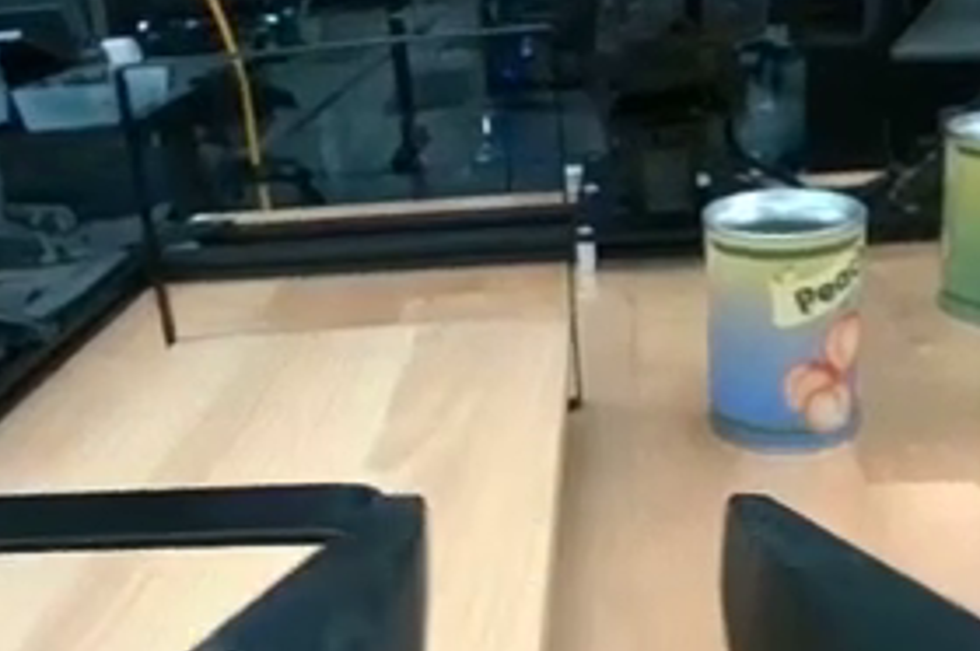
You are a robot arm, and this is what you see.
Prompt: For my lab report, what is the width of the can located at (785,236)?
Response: Probably around 6.0 cm.

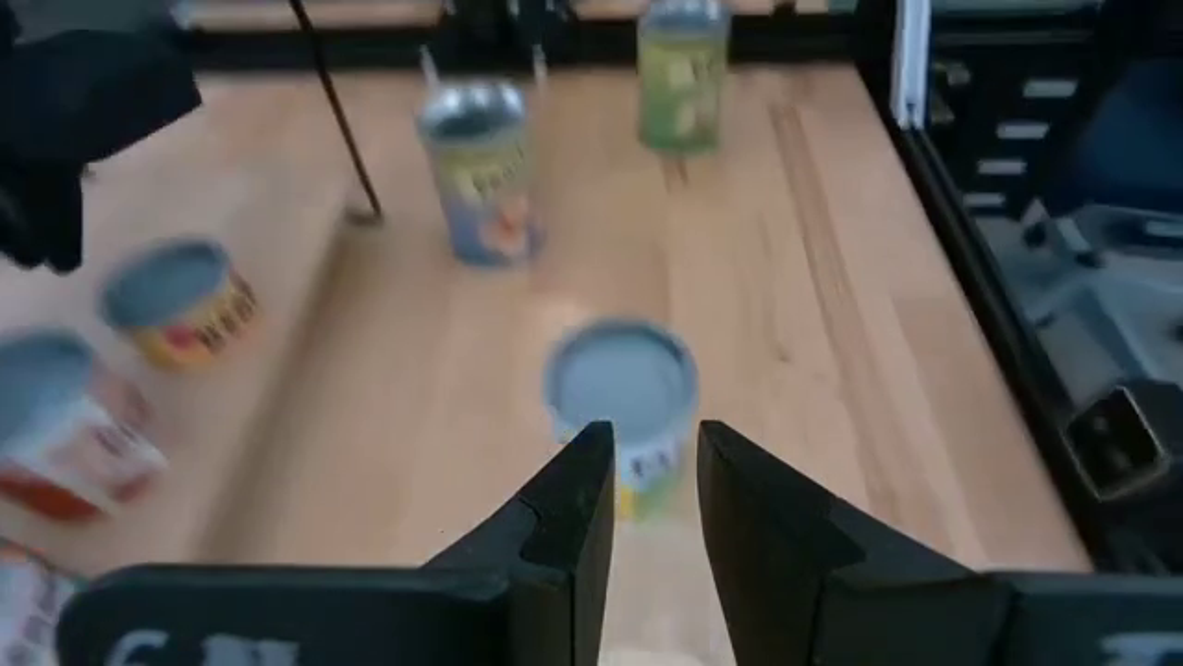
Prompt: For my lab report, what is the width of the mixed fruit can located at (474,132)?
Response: Probably around 5.8 cm.

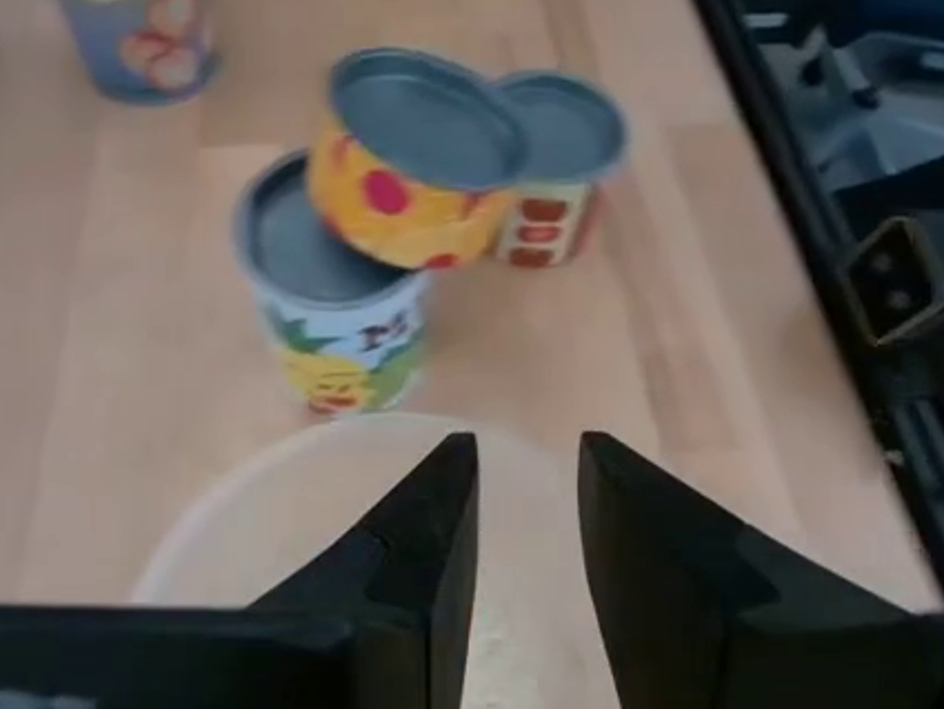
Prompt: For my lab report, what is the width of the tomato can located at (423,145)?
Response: Probably around 5.6 cm.

